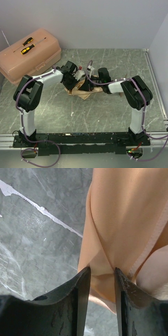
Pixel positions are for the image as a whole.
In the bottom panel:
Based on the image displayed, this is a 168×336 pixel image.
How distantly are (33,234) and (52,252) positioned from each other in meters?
0.03

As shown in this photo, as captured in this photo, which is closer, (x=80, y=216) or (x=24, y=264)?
(x=80, y=216)

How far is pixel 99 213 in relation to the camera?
0.12 m

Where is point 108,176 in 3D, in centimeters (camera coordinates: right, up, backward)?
(1.8, 5.7, -11.2)

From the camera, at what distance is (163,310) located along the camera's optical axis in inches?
1.19

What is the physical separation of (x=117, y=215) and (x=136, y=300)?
75mm

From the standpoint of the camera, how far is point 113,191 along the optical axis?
115mm

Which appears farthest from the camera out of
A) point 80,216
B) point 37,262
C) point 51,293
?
point 37,262

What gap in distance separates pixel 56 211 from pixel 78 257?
4.9cm

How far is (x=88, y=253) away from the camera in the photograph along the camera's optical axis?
14.1cm

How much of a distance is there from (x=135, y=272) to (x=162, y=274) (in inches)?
1.48

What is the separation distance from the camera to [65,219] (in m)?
0.14

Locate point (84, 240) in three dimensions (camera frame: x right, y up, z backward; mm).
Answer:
(1, 11, -144)

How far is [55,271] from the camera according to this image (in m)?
0.17

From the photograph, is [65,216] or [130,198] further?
[65,216]

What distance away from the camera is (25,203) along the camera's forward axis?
14.4 centimetres

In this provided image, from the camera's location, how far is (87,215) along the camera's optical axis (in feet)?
0.43
